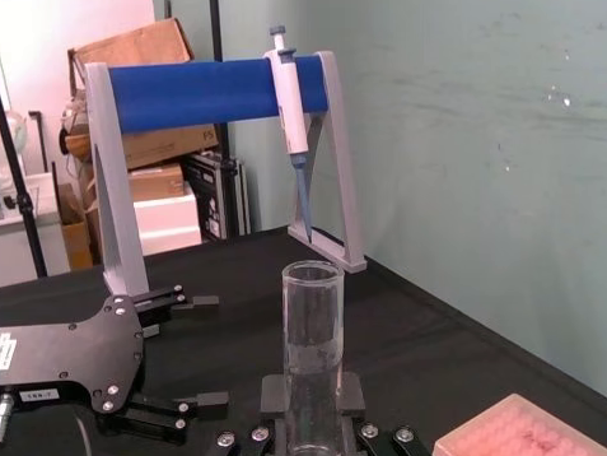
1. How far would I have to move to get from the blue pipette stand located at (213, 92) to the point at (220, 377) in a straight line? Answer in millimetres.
~302 mm
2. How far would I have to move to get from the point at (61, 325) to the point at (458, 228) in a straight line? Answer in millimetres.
~758 mm
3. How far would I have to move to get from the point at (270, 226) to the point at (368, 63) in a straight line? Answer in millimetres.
~759 mm
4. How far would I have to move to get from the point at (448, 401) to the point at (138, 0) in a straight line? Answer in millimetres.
~2493 mm
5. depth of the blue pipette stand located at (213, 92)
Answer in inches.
~21.6 in
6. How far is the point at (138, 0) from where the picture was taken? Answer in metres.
~2.370 m
